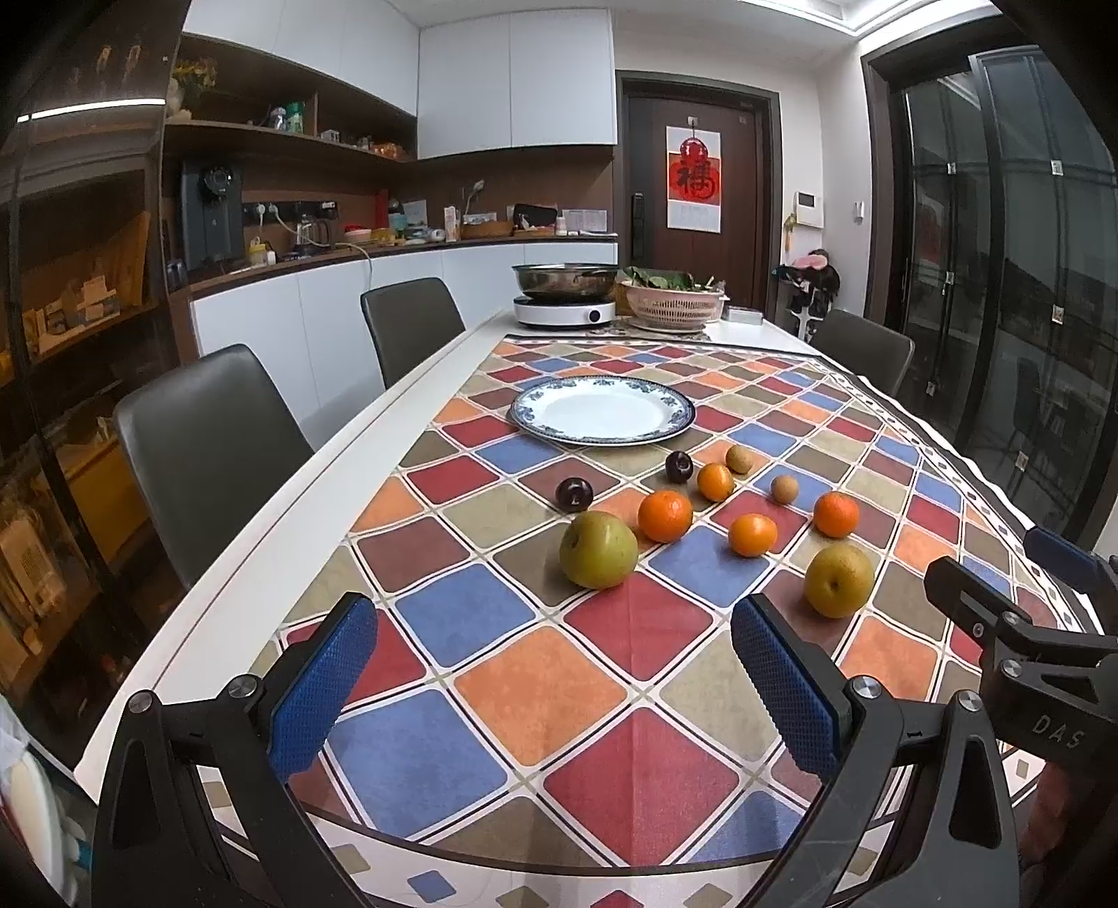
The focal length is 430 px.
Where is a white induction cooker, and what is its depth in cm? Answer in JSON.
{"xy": [563, 311], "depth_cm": 88.9}
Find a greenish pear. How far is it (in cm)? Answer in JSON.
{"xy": [598, 549], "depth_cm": 24.2}
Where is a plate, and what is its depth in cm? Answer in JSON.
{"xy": [603, 413], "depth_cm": 50.3}
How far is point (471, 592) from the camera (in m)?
0.26
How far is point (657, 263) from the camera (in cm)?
225.8
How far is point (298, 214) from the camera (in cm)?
125.0
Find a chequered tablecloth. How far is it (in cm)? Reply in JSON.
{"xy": [546, 685], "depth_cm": 20.3}
